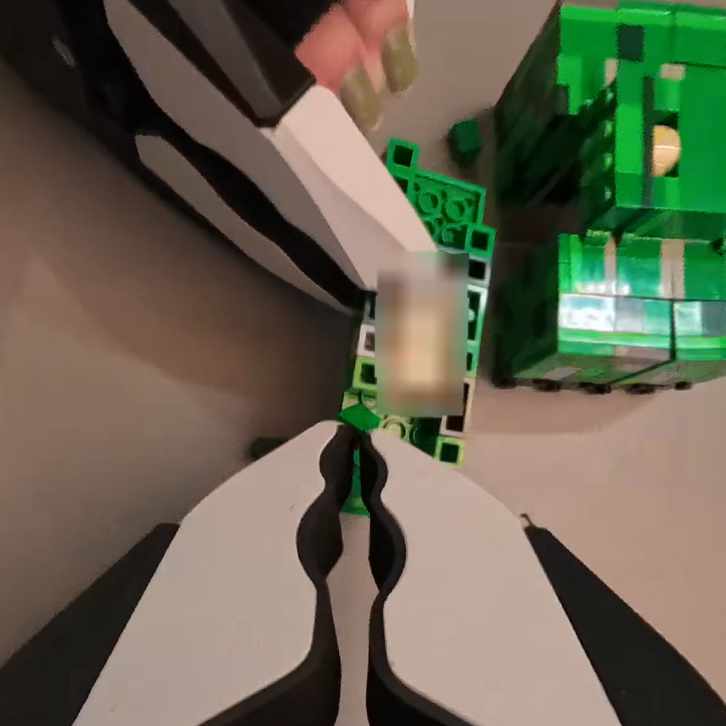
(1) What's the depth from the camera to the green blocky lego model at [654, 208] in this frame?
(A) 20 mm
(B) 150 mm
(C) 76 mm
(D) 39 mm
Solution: (B) 150 mm
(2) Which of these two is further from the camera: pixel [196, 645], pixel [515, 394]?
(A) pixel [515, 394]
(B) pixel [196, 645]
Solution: (A) pixel [515, 394]
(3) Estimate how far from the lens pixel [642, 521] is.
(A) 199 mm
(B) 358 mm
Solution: (A) 199 mm
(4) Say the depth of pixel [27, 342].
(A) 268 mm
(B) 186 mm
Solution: (B) 186 mm
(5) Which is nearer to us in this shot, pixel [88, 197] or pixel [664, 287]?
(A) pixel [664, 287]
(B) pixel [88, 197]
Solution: (A) pixel [664, 287]
